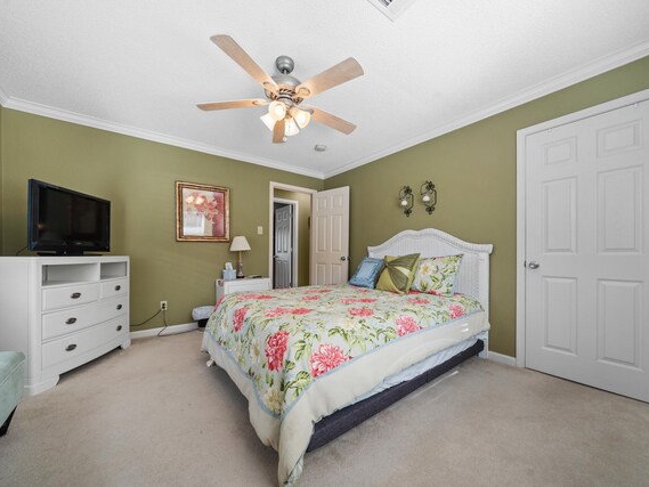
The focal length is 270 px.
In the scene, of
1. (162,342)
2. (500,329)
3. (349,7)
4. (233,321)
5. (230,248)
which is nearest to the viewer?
(349,7)

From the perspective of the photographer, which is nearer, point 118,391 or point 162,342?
point 118,391

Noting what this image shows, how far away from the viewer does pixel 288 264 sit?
5.76 m

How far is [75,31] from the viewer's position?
1813mm

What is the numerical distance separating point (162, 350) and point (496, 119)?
4.12 m

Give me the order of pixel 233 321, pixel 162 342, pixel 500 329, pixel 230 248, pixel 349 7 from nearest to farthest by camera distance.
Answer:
pixel 349 7
pixel 233 321
pixel 500 329
pixel 162 342
pixel 230 248

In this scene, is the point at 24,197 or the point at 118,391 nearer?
the point at 118,391

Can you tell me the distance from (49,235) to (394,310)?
285 cm

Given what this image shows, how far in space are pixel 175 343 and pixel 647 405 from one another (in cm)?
408

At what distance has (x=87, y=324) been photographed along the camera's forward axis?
7.79 feet

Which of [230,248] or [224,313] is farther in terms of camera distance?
[230,248]

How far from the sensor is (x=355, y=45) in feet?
5.99

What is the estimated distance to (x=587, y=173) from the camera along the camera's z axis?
1995 millimetres

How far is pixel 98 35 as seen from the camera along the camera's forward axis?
6.05 feet

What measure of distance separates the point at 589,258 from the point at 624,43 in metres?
1.52

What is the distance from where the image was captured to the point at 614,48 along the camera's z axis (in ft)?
5.93

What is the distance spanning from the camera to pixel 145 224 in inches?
132

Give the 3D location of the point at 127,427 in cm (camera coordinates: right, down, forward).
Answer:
(-115, 108, 161)

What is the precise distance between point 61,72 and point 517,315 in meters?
4.41

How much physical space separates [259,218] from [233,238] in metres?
0.52

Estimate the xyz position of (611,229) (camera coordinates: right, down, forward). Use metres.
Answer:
(2.13, -0.10, 1.89)

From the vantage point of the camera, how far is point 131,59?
2060 mm

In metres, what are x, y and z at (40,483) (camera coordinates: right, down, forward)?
(-1.26, 1.07, 1.23)
